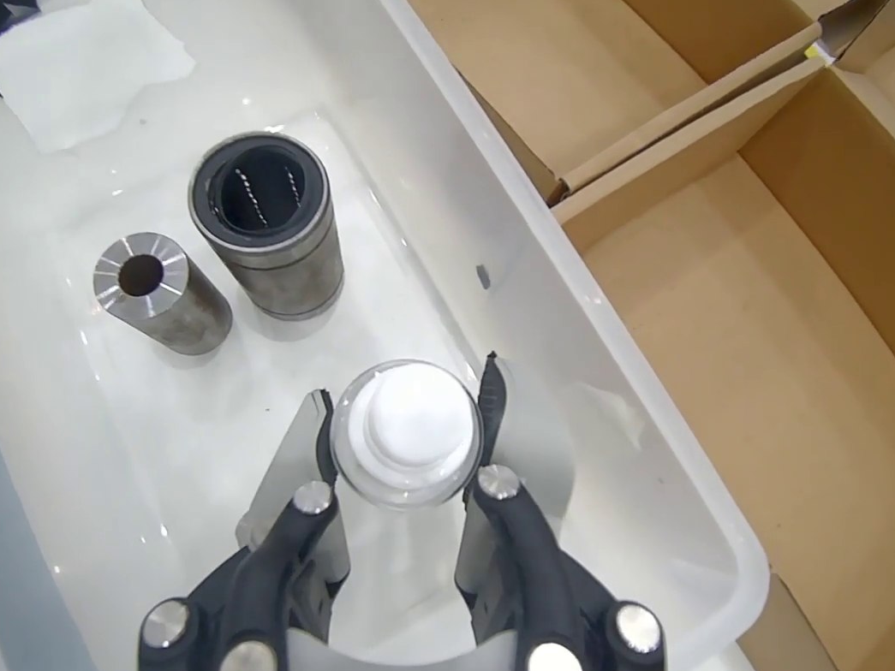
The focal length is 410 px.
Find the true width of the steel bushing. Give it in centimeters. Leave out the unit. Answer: 3.6
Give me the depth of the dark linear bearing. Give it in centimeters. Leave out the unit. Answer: 14.7
